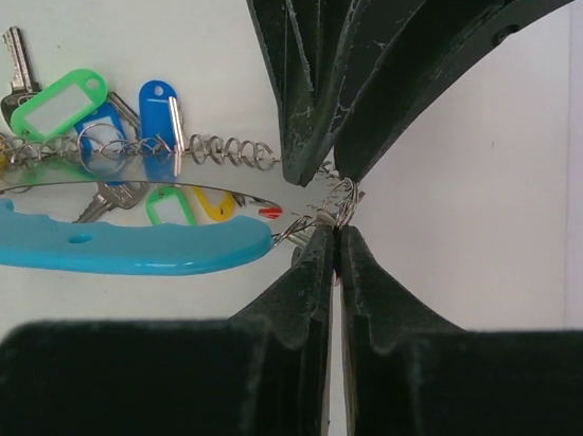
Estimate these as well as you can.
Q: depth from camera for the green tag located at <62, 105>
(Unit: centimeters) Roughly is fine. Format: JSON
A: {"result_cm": 23}
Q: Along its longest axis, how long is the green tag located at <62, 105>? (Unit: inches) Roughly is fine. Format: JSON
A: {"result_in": 2}
